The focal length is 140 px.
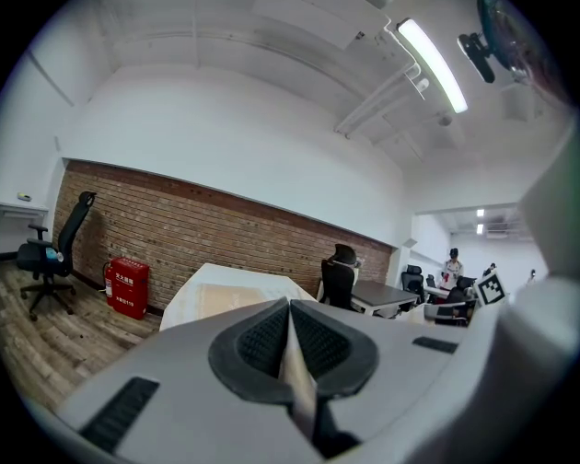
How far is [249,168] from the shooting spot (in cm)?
128.3

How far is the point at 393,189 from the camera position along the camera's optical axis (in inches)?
87.79

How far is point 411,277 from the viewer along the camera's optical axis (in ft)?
6.88

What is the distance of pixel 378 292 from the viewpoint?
4.578 ft

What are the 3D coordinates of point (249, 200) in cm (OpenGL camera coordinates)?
(-43.4, 33.7, -141.9)

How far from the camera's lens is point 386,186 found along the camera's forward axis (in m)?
2.13

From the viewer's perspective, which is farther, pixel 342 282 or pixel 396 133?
pixel 396 133

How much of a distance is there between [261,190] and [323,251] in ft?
3.51

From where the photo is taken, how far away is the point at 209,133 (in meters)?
1.12

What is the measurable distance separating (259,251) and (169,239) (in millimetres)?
928

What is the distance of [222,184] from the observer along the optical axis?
119.4 centimetres

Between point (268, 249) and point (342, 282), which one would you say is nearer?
point (342, 282)

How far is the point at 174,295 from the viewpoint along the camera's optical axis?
1.11 metres

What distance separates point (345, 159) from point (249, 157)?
131.8 cm

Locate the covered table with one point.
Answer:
(225, 295)

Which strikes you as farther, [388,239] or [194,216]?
[388,239]

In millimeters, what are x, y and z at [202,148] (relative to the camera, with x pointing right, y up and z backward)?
(-858, 815, -1102)

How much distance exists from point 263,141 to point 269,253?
123.2 centimetres
